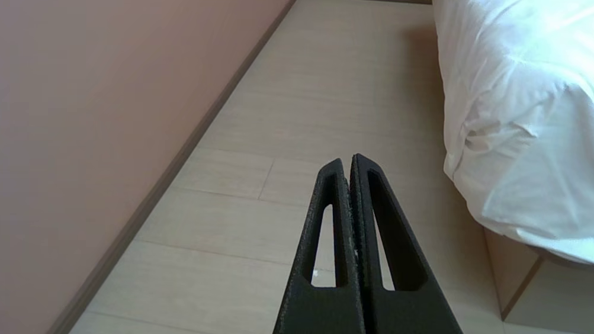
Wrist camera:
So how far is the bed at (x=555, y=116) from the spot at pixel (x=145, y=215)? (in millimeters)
~911mm
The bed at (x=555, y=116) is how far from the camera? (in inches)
~18.0in
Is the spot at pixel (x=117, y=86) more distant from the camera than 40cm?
yes
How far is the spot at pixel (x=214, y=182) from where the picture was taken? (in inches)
~44.0in
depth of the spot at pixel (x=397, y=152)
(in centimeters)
~122.5cm
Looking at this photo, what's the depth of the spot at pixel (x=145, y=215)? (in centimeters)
~100.6cm
